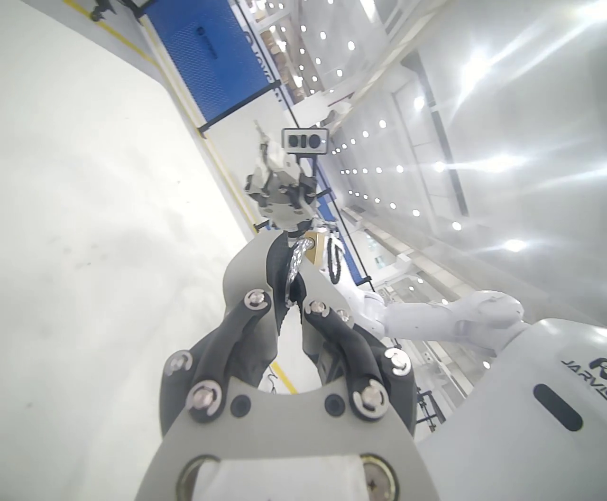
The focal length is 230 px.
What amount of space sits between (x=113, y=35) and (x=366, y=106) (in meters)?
5.752

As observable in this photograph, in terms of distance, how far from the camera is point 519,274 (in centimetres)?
443.5

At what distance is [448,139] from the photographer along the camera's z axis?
14.387ft

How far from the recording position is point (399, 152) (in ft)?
18.763

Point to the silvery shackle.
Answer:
(295, 258)

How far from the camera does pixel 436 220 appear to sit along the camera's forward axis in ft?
18.839

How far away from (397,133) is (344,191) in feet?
8.263

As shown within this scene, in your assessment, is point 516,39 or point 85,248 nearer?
point 85,248

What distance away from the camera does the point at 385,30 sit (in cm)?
416.8

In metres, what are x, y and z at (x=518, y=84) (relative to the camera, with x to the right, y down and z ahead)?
(3.226, -2.386, 2.902)

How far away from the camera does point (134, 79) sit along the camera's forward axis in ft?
1.460

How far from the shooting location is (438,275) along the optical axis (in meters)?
5.505

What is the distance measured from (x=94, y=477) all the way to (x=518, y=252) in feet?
20.100

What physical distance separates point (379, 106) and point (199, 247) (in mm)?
6624

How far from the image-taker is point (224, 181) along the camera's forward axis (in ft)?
10.088

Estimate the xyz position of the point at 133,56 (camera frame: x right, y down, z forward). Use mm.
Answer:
(-1492, -1801, 1943)

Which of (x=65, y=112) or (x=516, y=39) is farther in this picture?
(x=516, y=39)

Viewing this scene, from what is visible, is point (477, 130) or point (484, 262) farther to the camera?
point (484, 262)
